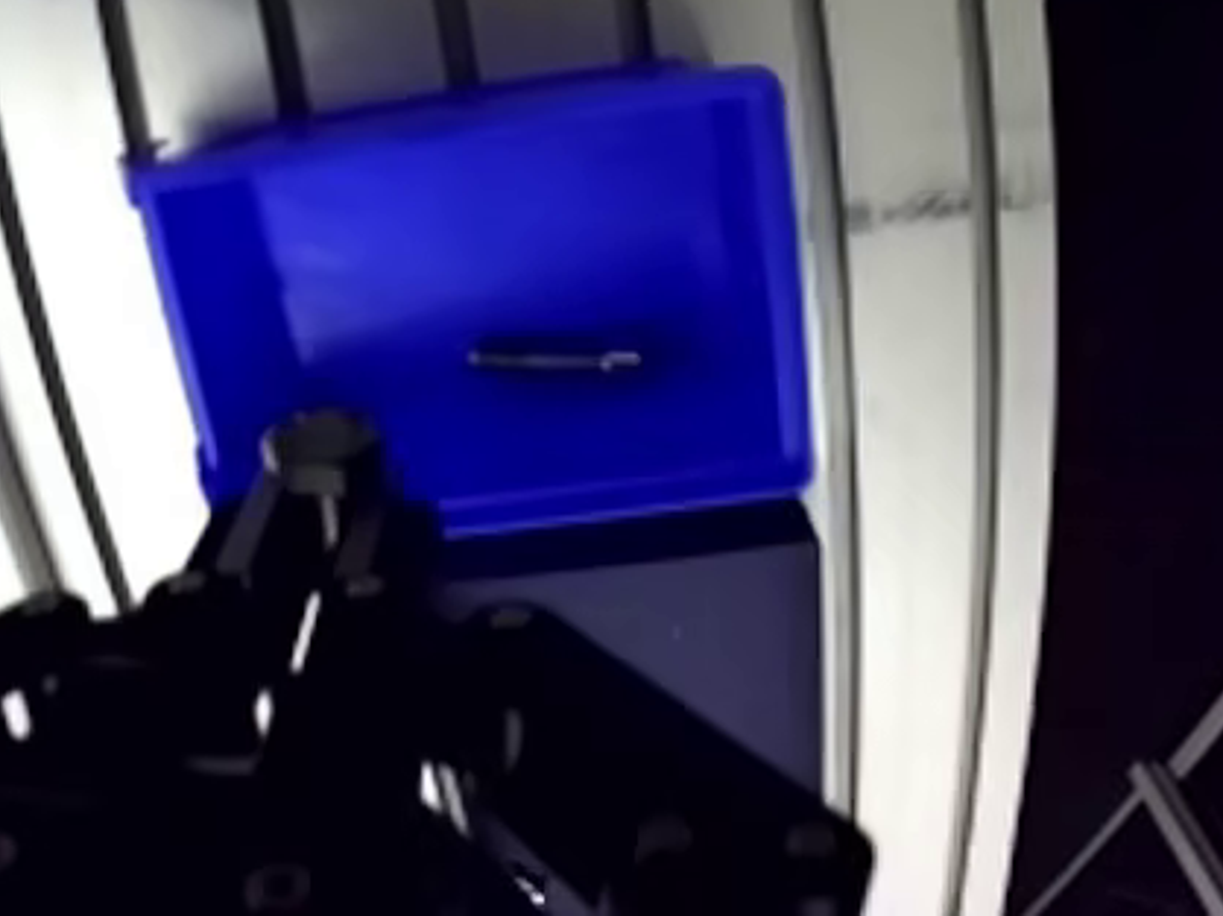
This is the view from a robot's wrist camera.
For the blue bin, the width is 106 millimeters.
The blue bin is at a depth of 324 millimeters.
